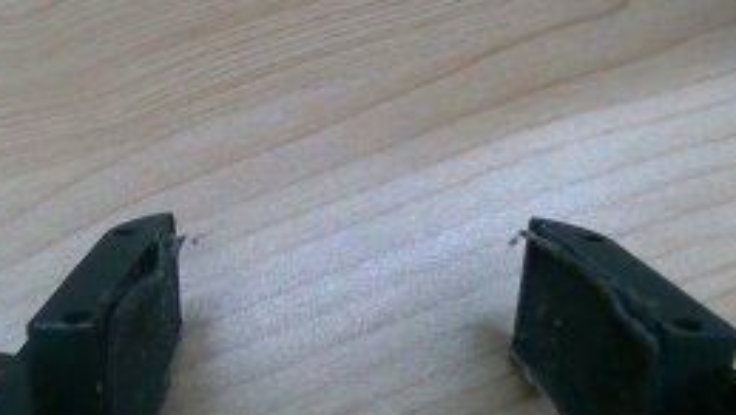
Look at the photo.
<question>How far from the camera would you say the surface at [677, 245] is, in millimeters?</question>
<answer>Approximately 125 mm</answer>
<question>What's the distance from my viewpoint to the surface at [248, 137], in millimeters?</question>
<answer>Approximately 128 mm</answer>
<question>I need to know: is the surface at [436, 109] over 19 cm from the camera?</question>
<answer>No</answer>
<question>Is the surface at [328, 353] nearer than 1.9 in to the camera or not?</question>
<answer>No</answer>
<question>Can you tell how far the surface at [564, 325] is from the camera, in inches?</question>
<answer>Approximately 3.3 in</answer>
